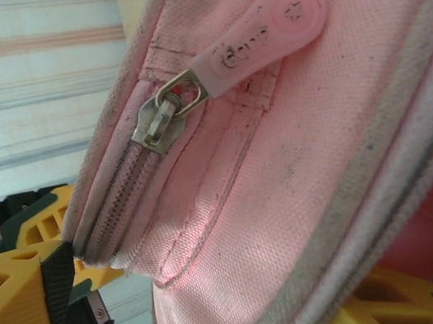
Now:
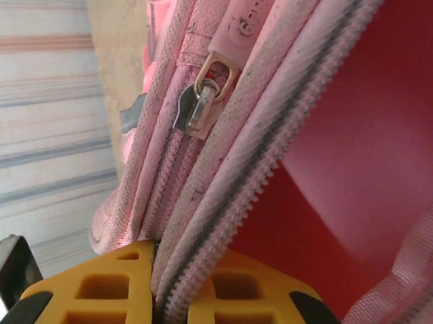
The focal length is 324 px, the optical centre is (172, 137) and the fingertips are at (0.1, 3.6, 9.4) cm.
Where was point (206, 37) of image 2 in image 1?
[171, 51]
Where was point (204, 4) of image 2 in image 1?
[169, 17]
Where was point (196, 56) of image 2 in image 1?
[160, 71]
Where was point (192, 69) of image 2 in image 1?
[156, 84]
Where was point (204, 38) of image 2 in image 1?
[169, 52]
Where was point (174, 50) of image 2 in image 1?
[135, 63]
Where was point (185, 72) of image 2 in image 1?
[148, 87]
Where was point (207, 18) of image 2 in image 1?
[172, 31]
